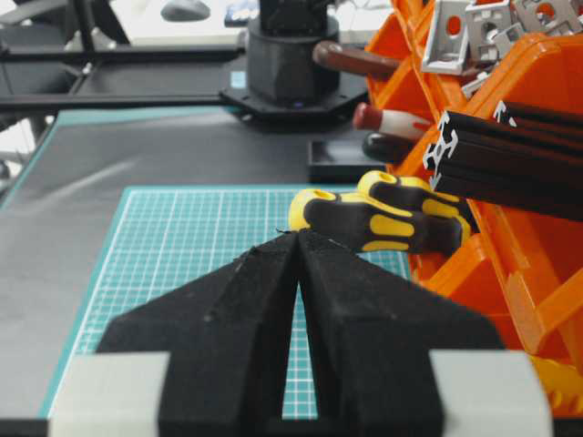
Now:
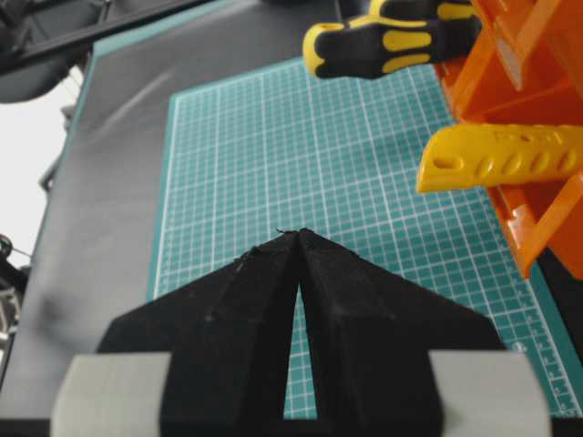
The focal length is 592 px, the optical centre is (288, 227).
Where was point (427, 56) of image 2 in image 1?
[406, 246]
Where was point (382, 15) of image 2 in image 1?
[371, 195]
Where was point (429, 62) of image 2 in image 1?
[406, 251]
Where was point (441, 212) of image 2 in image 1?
hidden
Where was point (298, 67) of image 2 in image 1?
[259, 195]
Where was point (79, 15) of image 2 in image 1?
[51, 78]
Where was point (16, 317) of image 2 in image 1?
out of view
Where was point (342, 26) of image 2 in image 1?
[334, 198]
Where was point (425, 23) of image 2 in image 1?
[411, 214]
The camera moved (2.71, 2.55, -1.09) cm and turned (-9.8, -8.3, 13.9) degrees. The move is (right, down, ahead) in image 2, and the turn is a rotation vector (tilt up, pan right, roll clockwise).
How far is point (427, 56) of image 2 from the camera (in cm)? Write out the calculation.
Same point in image 1: (406, 246)
Lens distortion: small
Corrected for the turn = (406, 246) rotated by (9.8, 8.3, -13.9) degrees = (489, 102)
Parallax in x = 489 - 427 = 62 px
Pixels from centre = 489 - 288 = 201 px
Depth = (focal length × move right - pixels from centre × move ahead) / parallax = (592 × 2.71 - 201 × (-1.09)) / 62 = (1604.32 - (-219.09)) / 62 = 1823.41 / 62 = 29.4 cm
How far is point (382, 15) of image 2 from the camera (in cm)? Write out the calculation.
Same point in image 1: (371, 195)
Lens distortion: small
Corrected for the turn = (371, 195) rotated by (9.8, 8.3, -13.9) degrees = (440, 58)
Parallax in x = 440 - 382 = 58 px
Pixels from centre = 440 - 288 = 152 px
Depth = (focal length × move right - pixels from centre × move ahead) / parallax = (592 × 2.71 - 152 × (-1.09)) / 58 = (1604.32 - (-165.68)) / 58 = 1770 / 58 = 30.5 cm
